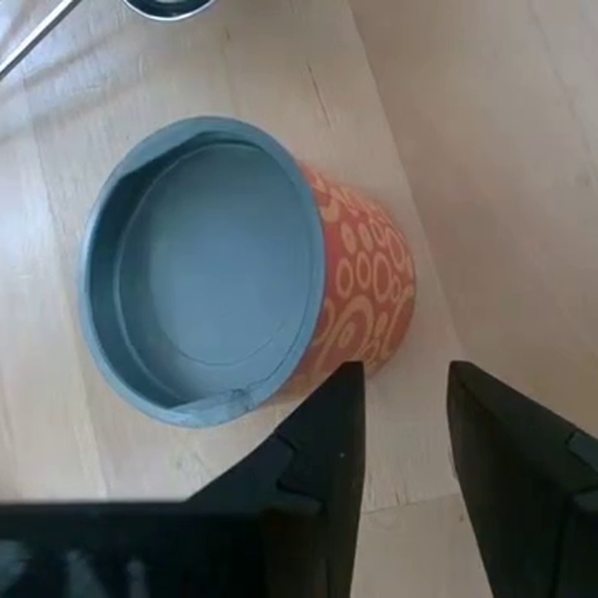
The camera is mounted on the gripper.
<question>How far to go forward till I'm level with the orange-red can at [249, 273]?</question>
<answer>0.3 in</answer>
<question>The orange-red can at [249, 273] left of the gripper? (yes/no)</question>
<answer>yes</answer>
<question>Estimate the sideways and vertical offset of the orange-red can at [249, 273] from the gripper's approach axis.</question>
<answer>left 1.3 in, up 0.9 in</answer>
